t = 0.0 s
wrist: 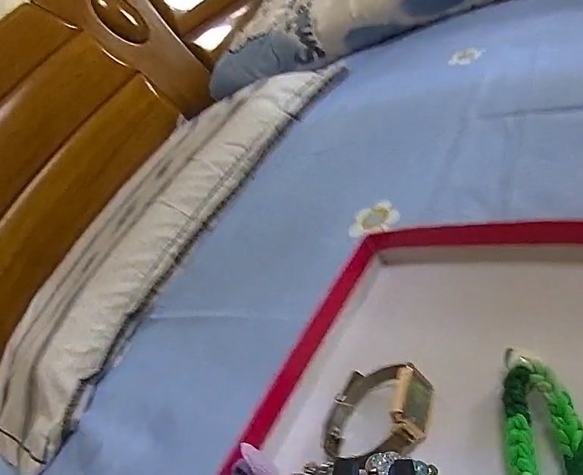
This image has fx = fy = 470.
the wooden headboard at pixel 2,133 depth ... 80.5 cm
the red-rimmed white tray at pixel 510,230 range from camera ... 25.8 cm
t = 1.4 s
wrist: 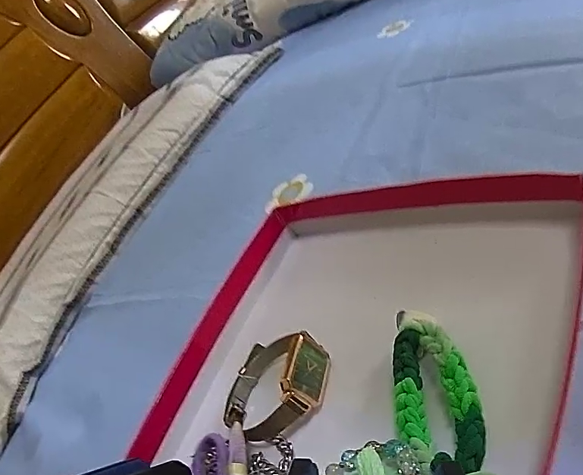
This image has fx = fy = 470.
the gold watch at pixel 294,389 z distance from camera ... 20.9 cm
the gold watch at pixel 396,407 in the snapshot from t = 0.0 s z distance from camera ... 20.4 cm
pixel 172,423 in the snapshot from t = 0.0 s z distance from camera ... 34.4 cm
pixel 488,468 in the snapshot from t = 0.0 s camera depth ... 17.5 cm
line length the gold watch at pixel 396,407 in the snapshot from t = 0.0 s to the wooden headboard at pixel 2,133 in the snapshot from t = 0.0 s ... 93.0 cm
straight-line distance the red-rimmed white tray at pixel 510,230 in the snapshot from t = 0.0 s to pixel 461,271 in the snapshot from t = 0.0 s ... 4.3 cm
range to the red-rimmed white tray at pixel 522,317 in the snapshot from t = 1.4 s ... 18.8 cm
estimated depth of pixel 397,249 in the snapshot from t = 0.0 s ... 32.3 cm
